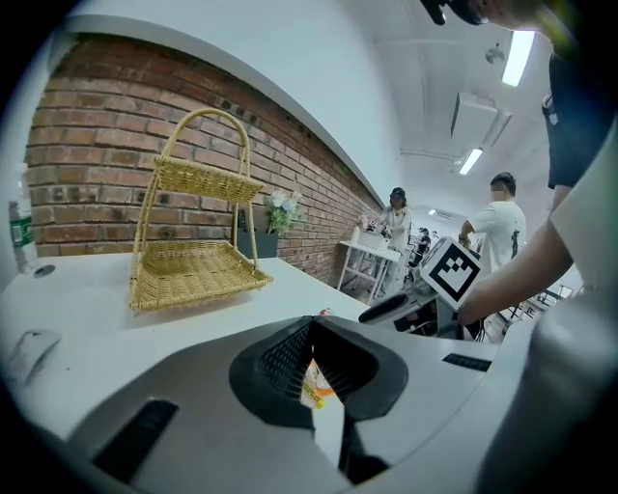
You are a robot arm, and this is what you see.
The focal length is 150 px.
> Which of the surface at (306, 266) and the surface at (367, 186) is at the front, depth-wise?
The surface at (306, 266) is closest.
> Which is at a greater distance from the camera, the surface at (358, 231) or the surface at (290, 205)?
The surface at (358, 231) is the more distant one.
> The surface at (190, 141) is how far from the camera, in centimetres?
36.2 cm from the camera.
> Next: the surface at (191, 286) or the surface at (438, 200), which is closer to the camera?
That would be the surface at (191, 286).
